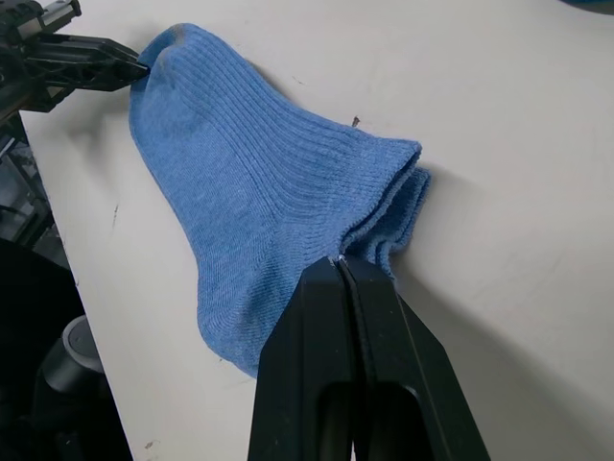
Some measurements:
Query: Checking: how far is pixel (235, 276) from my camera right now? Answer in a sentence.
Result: The scene depth at pixel (235, 276) is 141 mm.
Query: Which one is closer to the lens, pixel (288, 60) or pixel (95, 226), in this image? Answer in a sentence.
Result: Pixel (288, 60) and pixel (95, 226) differ in depth, and the closer of them is pixel (288, 60).
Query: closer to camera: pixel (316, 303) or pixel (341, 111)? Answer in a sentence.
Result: Out of pixel (316, 303) and pixel (341, 111), closest to the camera is pixel (316, 303).
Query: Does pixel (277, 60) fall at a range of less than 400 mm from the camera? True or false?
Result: True
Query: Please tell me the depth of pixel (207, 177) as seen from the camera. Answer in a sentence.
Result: Pixel (207, 177) sits 180 mm from the camera.
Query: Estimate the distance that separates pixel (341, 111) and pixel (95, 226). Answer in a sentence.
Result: A straight line from pixel (341, 111) to pixel (95, 226) would be 171 mm long.
